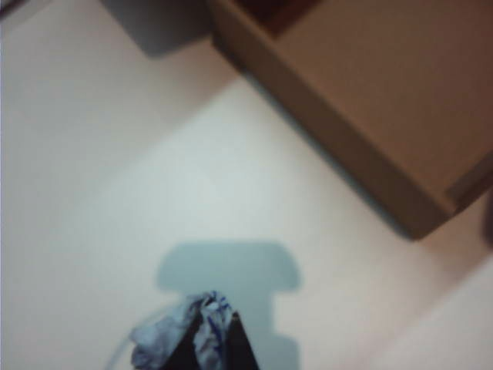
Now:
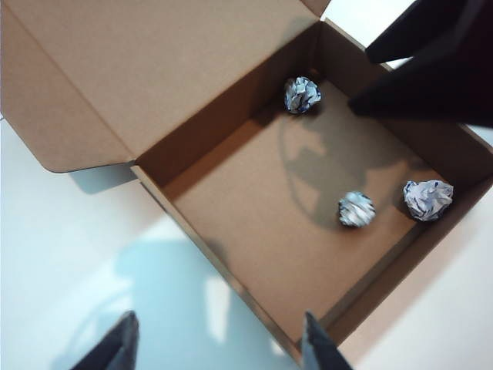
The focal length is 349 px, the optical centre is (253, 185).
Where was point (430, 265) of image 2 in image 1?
out of view
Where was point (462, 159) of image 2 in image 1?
out of view
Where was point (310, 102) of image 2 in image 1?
out of view
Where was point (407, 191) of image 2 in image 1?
out of view
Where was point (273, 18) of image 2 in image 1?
out of view
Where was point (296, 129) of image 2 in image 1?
out of view
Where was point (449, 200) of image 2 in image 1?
out of view
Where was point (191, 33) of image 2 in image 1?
out of view
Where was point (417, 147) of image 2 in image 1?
out of view
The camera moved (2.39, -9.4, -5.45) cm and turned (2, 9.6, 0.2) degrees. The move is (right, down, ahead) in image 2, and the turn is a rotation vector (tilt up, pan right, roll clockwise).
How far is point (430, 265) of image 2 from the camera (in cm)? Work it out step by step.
Same point in image 1: out of view, so can't triangulate
Depth by eye: about 29.0 cm
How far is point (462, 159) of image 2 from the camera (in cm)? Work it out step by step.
Same point in image 1: out of view, so can't triangulate
Depth by eye: about 28.1 cm
